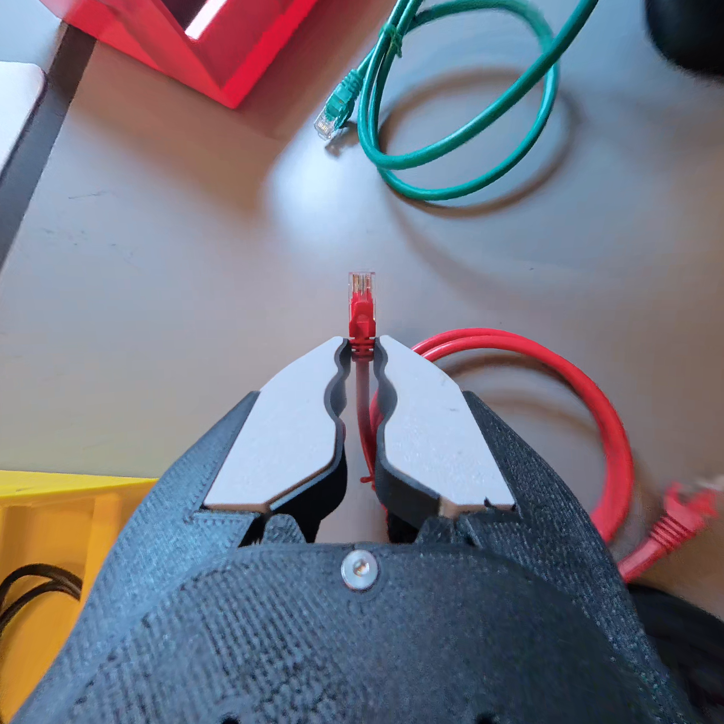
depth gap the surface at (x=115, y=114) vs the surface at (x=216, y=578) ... 21 centimetres
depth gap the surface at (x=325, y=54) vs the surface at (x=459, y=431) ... 14 centimetres
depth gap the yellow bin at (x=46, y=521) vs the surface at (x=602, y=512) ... 6 centimetres
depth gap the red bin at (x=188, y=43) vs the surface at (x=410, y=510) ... 10 centimetres
